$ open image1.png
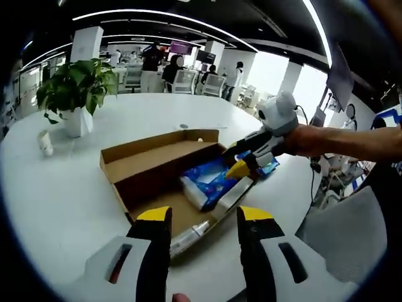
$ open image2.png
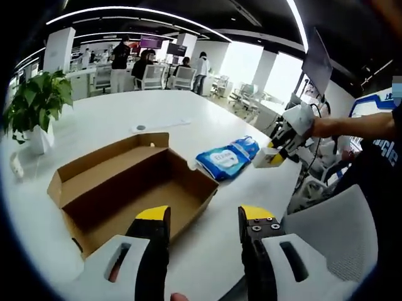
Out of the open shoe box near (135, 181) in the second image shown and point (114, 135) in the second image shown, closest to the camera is the open shoe box near (135, 181) in the second image shown.
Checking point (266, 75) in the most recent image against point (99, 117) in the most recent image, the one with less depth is point (99, 117) in the most recent image.
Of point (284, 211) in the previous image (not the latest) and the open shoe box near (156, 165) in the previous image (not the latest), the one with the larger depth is point (284, 211) in the previous image (not the latest).
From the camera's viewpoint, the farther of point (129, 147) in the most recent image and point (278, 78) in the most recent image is point (278, 78) in the most recent image.
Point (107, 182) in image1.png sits 26.5 cm from the camera.
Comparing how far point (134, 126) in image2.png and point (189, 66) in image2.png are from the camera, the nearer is point (134, 126) in image2.png.
